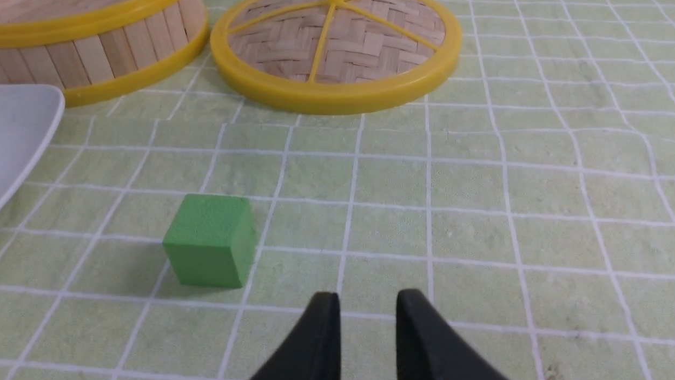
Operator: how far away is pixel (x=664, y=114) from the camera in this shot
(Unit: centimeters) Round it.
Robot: about 36 cm
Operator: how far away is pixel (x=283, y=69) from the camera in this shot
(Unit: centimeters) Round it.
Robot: about 39 cm
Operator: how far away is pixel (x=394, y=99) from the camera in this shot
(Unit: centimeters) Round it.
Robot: about 37 cm
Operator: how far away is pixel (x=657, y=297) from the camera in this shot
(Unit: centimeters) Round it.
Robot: about 24 cm
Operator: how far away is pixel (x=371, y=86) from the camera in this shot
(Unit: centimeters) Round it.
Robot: about 37 cm
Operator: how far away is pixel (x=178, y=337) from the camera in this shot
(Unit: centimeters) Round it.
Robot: about 24 cm
